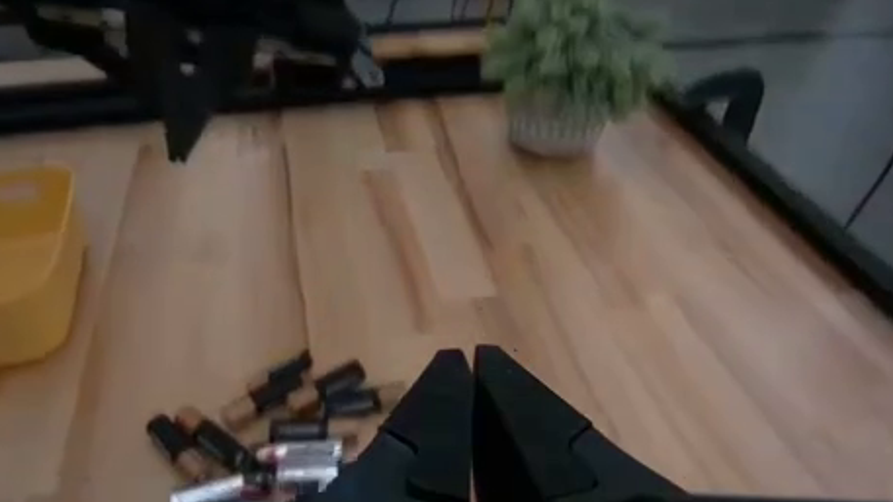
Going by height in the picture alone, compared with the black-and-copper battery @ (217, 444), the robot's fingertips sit higher.
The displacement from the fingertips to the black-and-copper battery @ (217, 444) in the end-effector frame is 10.6 cm left, 15.1 cm down and 18.9 cm forward.
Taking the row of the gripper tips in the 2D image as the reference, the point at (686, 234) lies above it.
